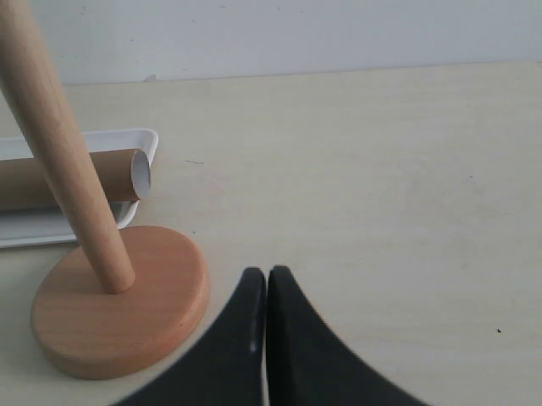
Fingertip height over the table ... 6.4 inches.
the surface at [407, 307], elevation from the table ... 0.0 inches.
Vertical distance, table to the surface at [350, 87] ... 0.0 inches.
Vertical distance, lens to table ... 10.2 inches.
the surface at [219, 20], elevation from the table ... 3.5 inches.
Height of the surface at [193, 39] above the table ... 2.5 inches.
